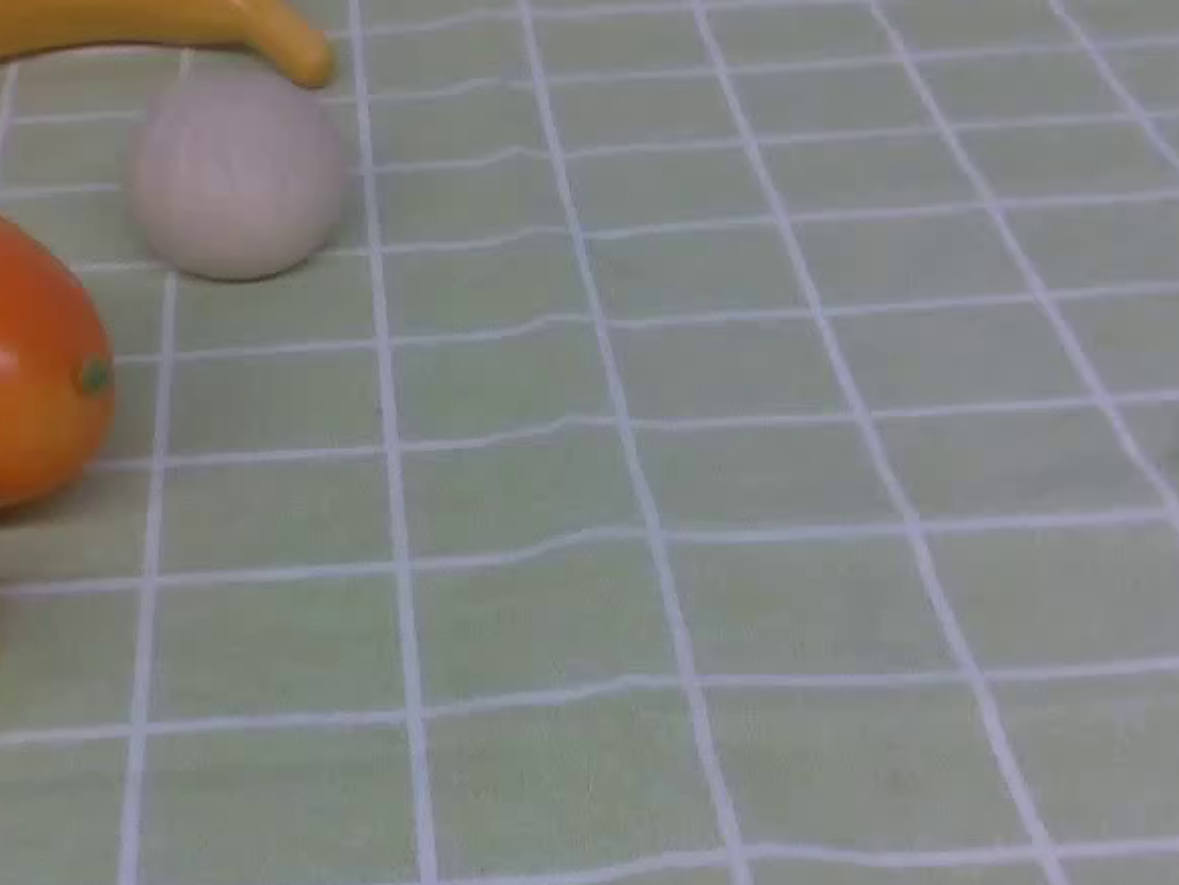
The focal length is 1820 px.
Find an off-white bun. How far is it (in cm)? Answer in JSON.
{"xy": [240, 161], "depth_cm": 41.0}
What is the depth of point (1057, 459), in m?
0.354
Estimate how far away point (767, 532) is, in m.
0.344
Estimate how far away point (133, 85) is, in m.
0.500
